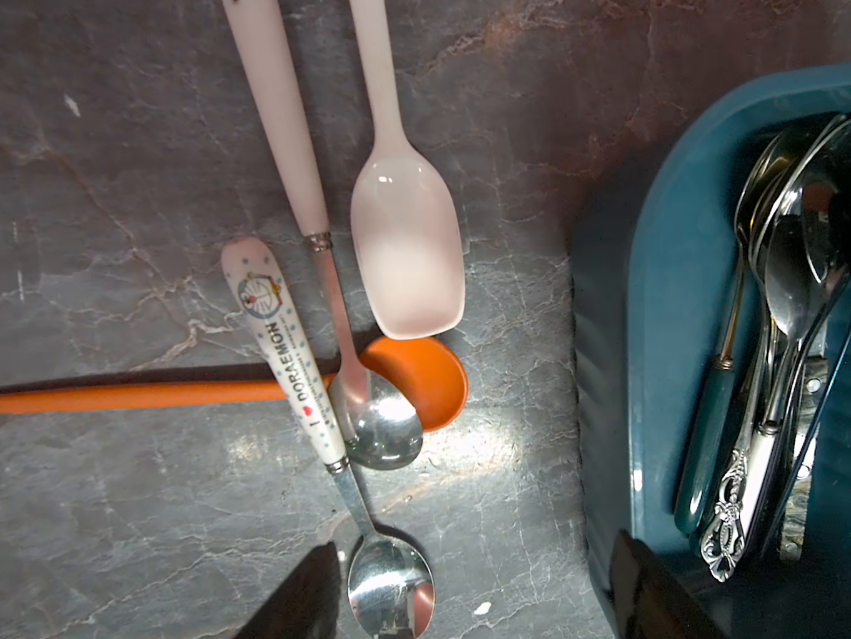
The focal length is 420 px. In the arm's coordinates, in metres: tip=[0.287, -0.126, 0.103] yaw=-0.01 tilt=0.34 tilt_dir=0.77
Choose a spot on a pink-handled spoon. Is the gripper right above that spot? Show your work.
Pink-handled spoon: at (387, 429)
Where the gripper would land: (430, 414)
Error right in the image ≈ -0.018 m
Error up in the image ≈ -0.004 m
Image right, in the arm's axes = (cos(yaw), sin(yaw)) = (cos(-0.01), sin(-0.01)) = (1.000, -0.010)
Image up, in the arm's axes = (-sin(yaw), cos(yaw)) = (0.010, 1.000)
Move = error right · image right + error up · image up = -0.018 · (1.000, -0.010) + (-0.004) · (0.010, 1.000) = (-0.018, -0.004) m
Target = tip + move = (0.287, -0.126) + (-0.018, -0.004) = (0.269, -0.130) m
Length of the move = √((-0.018)² + (-0.004)²) = 0.018 m
Lined up (within 0.02 m)? 0.018 < 0.02, so yes
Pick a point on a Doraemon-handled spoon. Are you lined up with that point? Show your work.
Doraemon-handled spoon: at (289, 348)
Where the gripper would land: (430, 414)
Error right in the image ≈ -0.048 m
Error up in the image ≈ 0.032 m
Image right, in the arm's axes = (cos(yaw), sin(yaw)) = (cos(-0.01), sin(-0.01)) = (1.000, -0.010)
Image up, in the arm's axes = (-sin(yaw), cos(yaw)) = (0.010, 1.000)
Move = error right · image right + error up · image up = -0.048 · (1.000, -0.010) + 0.032 · (0.010, 1.000) = (-0.048, 0.032) m
Target = tip + move = (0.287, -0.126) + (-0.048, 0.032) = (0.239, -0.094) m
Length of the move = √((-0.048)² + 0.032²) = 0.058 m
Lined up (within 0.02 m)? 0.058 ≥ 0.02, so no
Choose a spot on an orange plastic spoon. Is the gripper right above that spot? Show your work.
Orange plastic spoon: at (142, 392)
Where the gripper would land: (430, 414)
Error right in the image ≈ -0.101 m
Error up in the image ≈ 0.015 m
Image right, in the arm's axes = (cos(yaw), sin(yaw)) = (cos(-0.01), sin(-0.01)) = (1.000, -0.010)
Image up, in the arm's axes = (-sin(yaw), cos(yaw)) = (0.010, 1.000)
Move = error right · image right + error up · image up = -0.101 · (1.000, -0.010) + 0.015 · (0.010, 1.000) = (-0.101, 0.016) m
Target = tip + move = (0.287, -0.126) + (-0.101, 0.016) = (0.186, -0.110) m
Length of the move = √((-0.101)² + 0.016²) = 0.102 m
Lined up (within 0.02 m)? 0.102 ≥ 0.02, so no
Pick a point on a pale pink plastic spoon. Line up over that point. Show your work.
Pale pink plastic spoon: at (407, 258)
Where the gripper would land: (430, 414)
Error right in the image ≈ -0.008 m
Error up in the image ≈ 0.058 m
Image right, in the arm's axes = (cos(yaw), sin(yaw)) = (cos(-0.01), sin(-0.01)) = (1.000, -0.010)
Image up, in the arm's axes = (-sin(yaw), cos(yaw)) = (0.010, 1.000)
Move = error right · image right + error up · image up = -0.008 · (1.000, -0.010) + 0.058 · (0.010, 1.000) = (-0.007, 0.058) m
Target = tip + move = (0.287, -0.126) + (-0.007, 0.058) = (0.280, -0.068) m
Length of the move = √((-0.007)² + 0.058²) = 0.058 m
Lined up before moving (within 0.02 m)? 0.058 ≥ 0.02, so no
